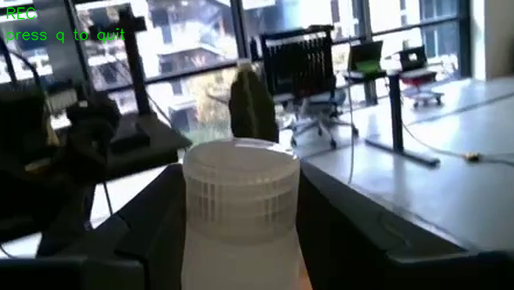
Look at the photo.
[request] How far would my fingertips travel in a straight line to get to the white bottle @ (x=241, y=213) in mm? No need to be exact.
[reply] 19
